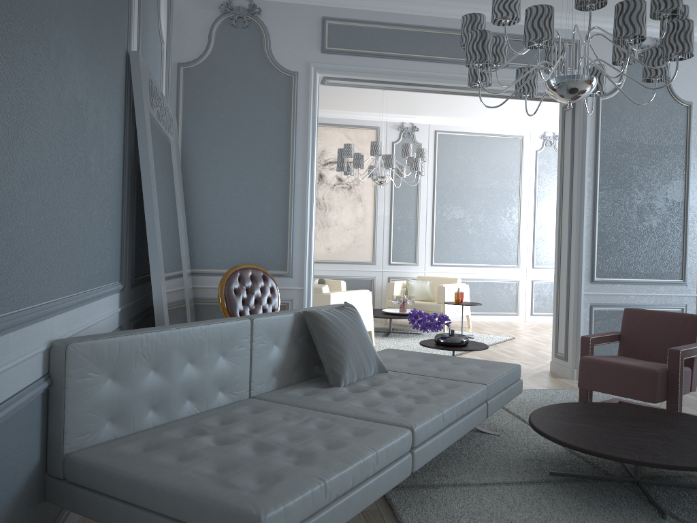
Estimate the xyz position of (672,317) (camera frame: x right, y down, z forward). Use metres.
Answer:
(1.95, 0.40, 3.62)

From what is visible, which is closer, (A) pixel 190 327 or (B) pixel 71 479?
(B) pixel 71 479

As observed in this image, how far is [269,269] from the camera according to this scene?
4.22m

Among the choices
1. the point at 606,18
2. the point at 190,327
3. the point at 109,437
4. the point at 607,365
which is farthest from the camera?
the point at 606,18

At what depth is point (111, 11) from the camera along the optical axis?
7.68ft

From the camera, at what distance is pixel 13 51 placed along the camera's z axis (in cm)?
139

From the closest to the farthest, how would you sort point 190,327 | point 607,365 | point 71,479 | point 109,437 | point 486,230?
point 71,479 → point 109,437 → point 190,327 → point 607,365 → point 486,230

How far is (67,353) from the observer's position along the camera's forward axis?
167 cm

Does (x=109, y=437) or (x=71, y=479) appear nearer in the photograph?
(x=71, y=479)

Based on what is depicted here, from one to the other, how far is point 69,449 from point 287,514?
2.31 ft

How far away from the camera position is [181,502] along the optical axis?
4.68 ft

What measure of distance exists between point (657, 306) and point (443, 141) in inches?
163

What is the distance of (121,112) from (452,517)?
2.08 meters

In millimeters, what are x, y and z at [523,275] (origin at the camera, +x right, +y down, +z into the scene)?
(2445, 342, 8419)

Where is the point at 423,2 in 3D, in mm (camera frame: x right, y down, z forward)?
(539, -1780, 4324)

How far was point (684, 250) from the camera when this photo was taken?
4752mm

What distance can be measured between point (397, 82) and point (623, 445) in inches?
118

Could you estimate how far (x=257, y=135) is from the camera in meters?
4.20

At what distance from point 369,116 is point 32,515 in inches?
275

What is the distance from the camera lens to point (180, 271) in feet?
11.9

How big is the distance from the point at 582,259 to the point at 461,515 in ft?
9.64

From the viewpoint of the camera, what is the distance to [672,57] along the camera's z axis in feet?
8.29

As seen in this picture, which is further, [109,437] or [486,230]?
[486,230]
